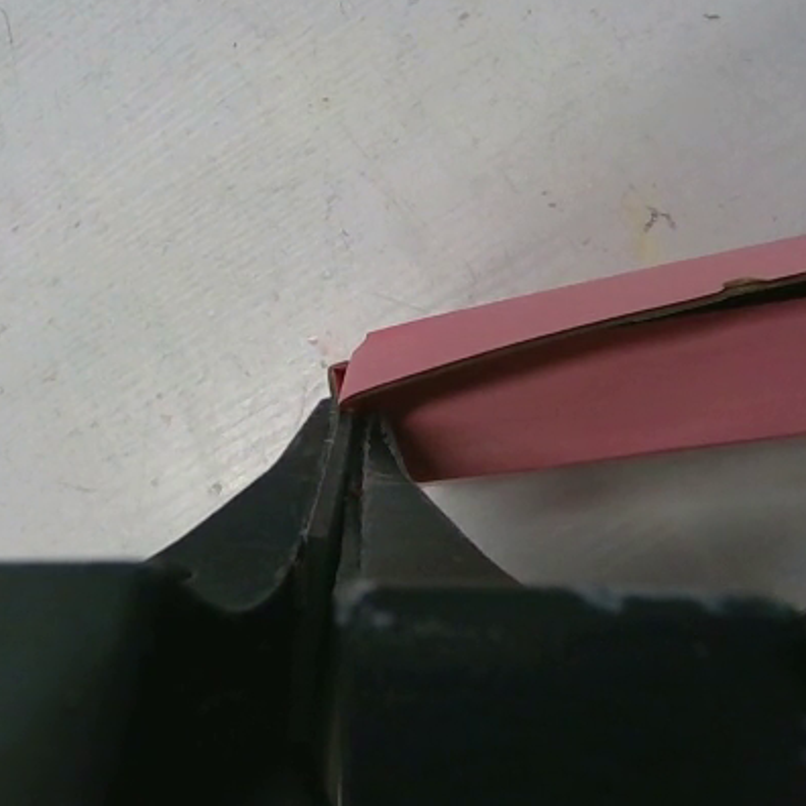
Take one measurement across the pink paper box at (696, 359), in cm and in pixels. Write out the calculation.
Physical size ≈ 3.1 cm
Opposite edges: (680, 262), (711, 444)
Size in pixels = √((711 - 680)² + (444 - 262)²) = 185 px
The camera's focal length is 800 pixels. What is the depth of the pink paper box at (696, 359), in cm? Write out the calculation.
Distance from the camera = focal length · physical size / size in pixels = 800 · 3.1 / 185 = 13.4 cm
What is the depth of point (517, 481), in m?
0.215
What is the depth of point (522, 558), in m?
0.212
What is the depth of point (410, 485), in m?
0.103
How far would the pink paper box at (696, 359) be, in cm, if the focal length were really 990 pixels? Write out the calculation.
Distance from the camera = focal length · physical size / size in pixels = 990 · 3.1 / 185 = 16.6 cm
